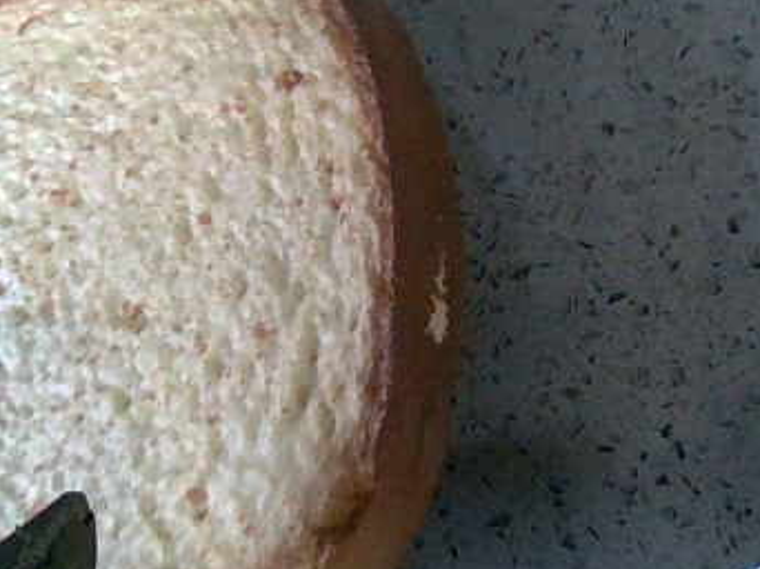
Operator: Give the horizontal offset in the image from the fingertips to the slice. Use inches.
Robot: Just about 1.9 inches to the left.
Operator: Along the approach vector, what's the offset from the TCP to the slice? Use inches.
Robot: Approx. 1.8 inches.
Operator: Find how much the slice is above or below the end effector axis, per the wrist camera. Use inches.
Robot: Approximately 0.5 inches up.
